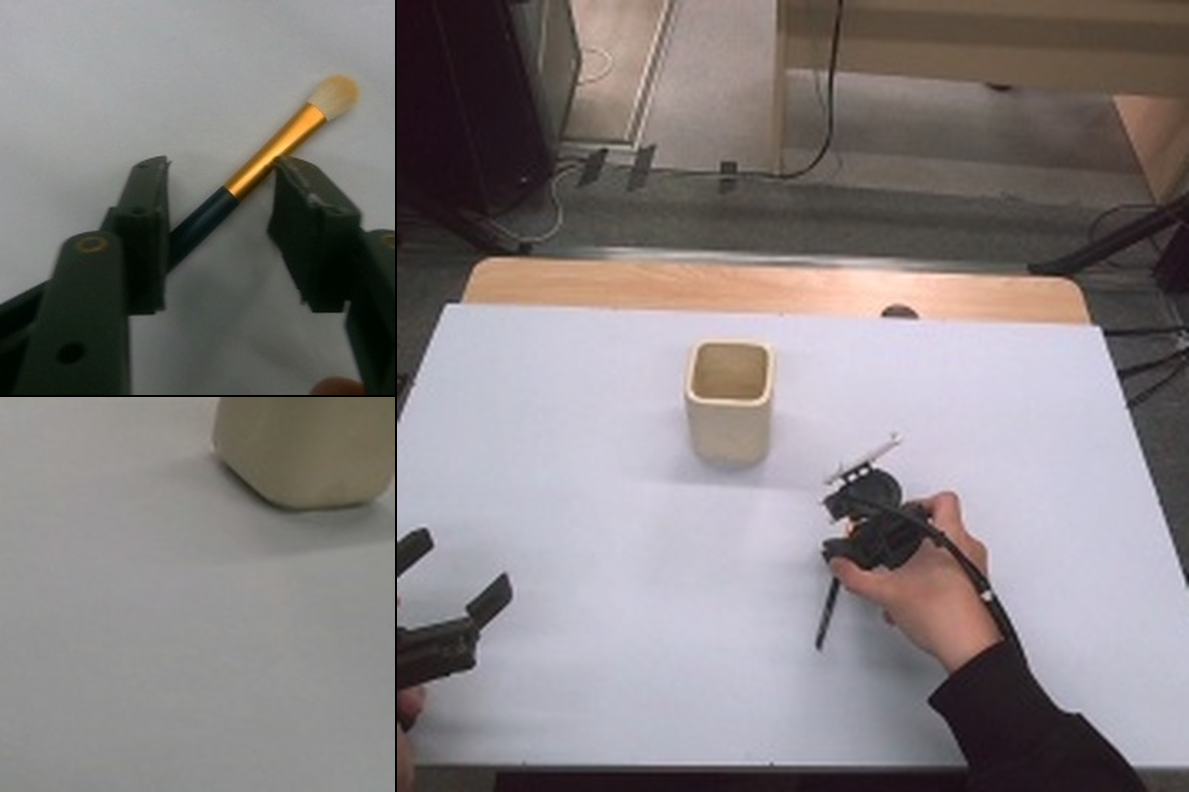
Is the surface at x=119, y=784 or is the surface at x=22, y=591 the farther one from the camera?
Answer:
surface at x=22, y=591
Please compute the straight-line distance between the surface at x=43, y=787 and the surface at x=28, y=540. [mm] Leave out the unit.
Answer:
125
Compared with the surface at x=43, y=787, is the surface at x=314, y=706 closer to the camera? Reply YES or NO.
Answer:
NO.
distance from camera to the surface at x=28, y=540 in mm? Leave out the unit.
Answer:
275
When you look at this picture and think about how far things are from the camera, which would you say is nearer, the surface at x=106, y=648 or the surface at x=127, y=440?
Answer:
surface at x=106, y=648
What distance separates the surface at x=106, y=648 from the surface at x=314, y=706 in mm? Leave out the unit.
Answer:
75
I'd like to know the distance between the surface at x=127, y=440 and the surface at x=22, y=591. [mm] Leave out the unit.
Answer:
159
